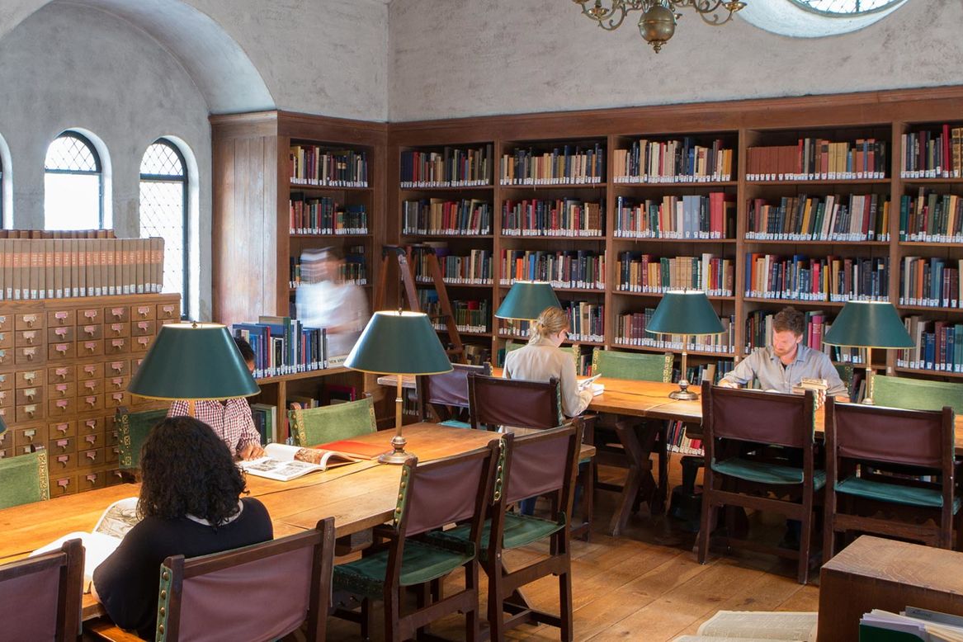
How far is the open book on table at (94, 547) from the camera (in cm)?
337.5
